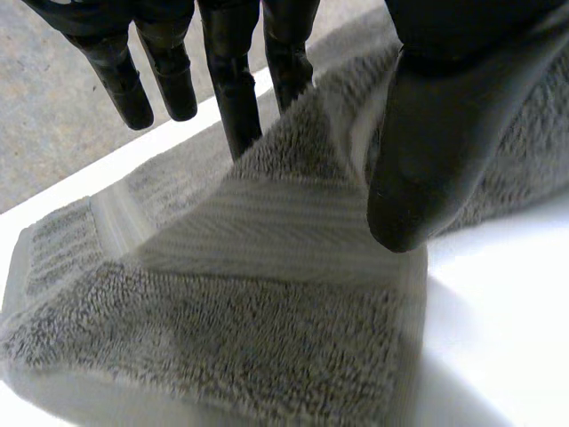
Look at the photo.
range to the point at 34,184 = 57 cm
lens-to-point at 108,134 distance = 59 cm
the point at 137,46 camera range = 57 cm
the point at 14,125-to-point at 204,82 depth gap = 11 cm
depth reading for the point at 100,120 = 58 cm
